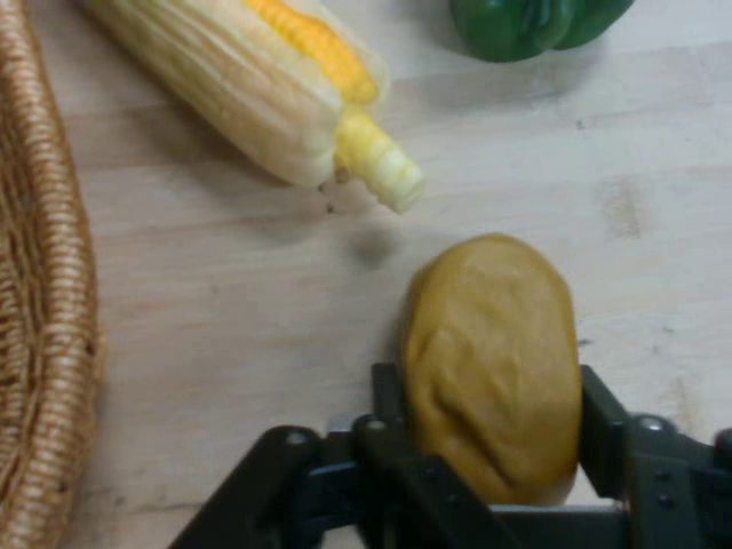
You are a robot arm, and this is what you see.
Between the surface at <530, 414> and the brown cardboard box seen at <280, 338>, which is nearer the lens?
The camera can't see the brown cardboard box from here.
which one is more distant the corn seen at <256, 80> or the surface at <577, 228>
The surface at <577, 228>
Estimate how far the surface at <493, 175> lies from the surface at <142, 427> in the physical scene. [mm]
Roughly 147 mm
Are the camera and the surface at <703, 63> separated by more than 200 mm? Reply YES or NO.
YES
